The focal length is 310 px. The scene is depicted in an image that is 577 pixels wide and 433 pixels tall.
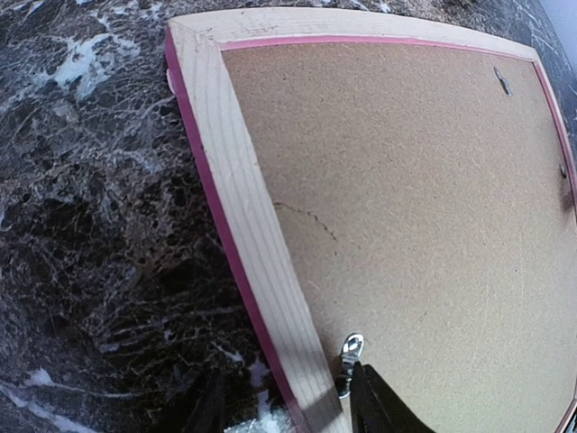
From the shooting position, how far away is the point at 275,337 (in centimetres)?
9.1

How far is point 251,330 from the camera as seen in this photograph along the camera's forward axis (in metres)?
0.10

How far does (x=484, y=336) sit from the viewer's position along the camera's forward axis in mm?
136

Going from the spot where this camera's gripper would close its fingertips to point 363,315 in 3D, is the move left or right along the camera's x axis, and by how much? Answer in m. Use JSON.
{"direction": "right", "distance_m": 0.028}

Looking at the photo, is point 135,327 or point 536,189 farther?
point 536,189

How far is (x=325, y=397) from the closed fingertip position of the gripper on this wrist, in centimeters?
1.7

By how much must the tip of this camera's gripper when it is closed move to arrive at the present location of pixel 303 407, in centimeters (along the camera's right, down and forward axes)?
(0.5, 1.1, 0.0)

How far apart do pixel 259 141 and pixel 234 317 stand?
60 mm

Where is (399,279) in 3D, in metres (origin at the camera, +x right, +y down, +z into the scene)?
(0.048, 0.025, 0.116)

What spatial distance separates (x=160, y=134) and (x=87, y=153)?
0.085 feet

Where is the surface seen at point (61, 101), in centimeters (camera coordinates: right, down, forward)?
(-7.6, -4.0, 8.4)

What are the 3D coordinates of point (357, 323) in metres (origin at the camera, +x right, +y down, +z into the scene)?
(0.028, 0.039, 0.107)

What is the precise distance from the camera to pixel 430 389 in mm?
119

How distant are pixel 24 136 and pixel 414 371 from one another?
17.8cm

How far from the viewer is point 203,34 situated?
92 millimetres

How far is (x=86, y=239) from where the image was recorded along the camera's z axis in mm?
85

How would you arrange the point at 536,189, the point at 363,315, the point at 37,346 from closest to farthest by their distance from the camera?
the point at 37,346 → the point at 363,315 → the point at 536,189

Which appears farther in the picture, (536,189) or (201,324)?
(536,189)

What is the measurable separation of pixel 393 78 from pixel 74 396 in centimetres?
18.5

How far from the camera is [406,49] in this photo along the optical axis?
0.453ft

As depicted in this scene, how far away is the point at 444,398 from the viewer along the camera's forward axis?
12.2cm

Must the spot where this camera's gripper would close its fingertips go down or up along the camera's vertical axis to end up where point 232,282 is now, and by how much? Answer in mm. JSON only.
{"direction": "up", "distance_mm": 32}

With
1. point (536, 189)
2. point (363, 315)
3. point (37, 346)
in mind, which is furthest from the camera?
point (536, 189)

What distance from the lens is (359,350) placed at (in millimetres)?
105

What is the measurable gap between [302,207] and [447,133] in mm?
95

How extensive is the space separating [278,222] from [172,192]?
0.118 feet
